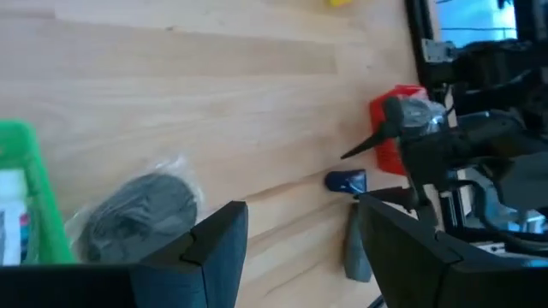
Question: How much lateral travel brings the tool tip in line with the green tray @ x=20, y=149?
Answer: Left by 17.2cm

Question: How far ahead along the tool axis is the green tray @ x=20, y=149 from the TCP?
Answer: 6.7cm

